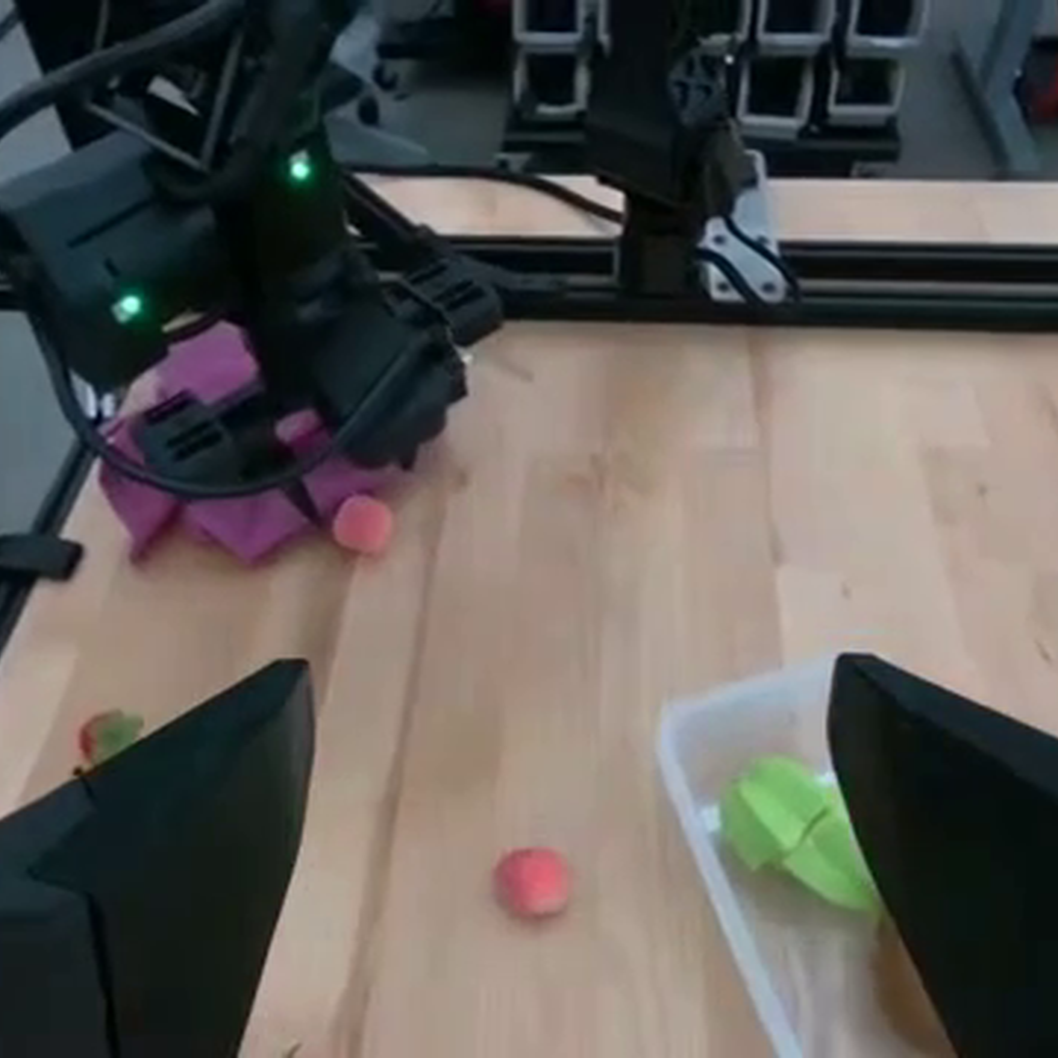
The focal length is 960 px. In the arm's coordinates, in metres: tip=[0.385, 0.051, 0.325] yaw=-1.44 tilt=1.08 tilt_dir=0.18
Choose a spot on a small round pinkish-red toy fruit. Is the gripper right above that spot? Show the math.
Small round pinkish-red toy fruit: pixel (527, 877)
Going straight down, the gripper lands: below the image
Offset right in the image ~ -0.012 m
Offset up in the image ~ 0.101 m
Image right, in the arm's axes = (cos(yaw), sin(yaw)) = (cos(-1.44), sin(-1.44)) = (0.130, -0.991)
Image up, in the arm's axes = (-sin(yaw), cos(yaw)) = (0.991, 0.130)
Move = offset right * image right + offset up * image up = -0.012 * (0.130, -0.991) + 0.101 * (0.991, 0.130) = (0.099, 0.025) m
Goal = tip + move = (0.385, 0.051) + (0.099, 0.025) = (0.484, 0.076) m
Distance to move = sqrt(0.099**2 + 0.025**2) = 0.102 m
Lined up (within 0.02 m)? 0.102 >= 0.02, so no
